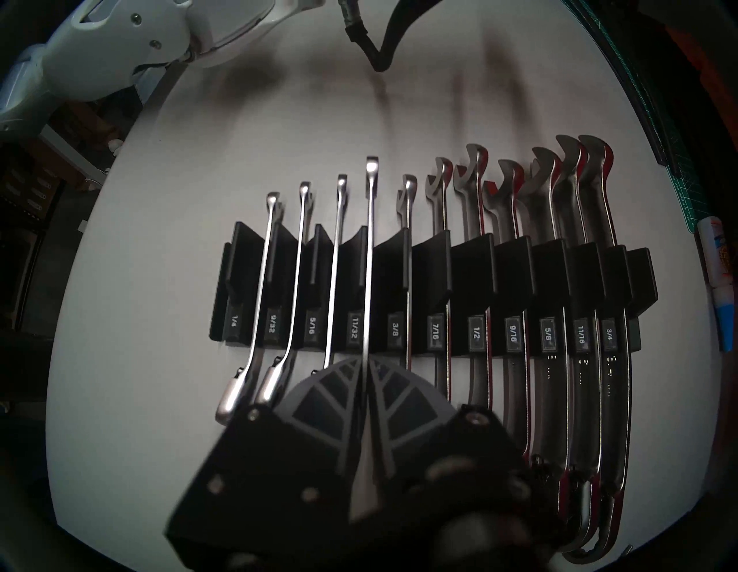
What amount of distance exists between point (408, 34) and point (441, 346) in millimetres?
260

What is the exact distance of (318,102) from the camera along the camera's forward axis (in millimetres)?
189

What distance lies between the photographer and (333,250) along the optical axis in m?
0.14

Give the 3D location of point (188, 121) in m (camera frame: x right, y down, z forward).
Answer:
(-0.131, -0.121, 0.187)

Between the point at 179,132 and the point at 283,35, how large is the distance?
5.09 inches

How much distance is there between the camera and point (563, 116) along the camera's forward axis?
190 mm

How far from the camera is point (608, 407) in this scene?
121 mm

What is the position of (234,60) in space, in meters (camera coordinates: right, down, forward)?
(-0.109, -0.188, 0.204)

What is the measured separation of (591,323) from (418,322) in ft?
0.29

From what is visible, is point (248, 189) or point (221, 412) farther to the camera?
point (248, 189)

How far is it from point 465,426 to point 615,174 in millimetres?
228

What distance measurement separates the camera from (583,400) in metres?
0.12

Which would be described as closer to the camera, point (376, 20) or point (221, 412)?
point (221, 412)

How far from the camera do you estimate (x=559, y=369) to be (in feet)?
0.41

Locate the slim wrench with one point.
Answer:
[371, 255]

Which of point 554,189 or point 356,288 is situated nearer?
point 356,288

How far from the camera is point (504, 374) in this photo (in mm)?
140

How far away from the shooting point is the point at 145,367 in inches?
5.63
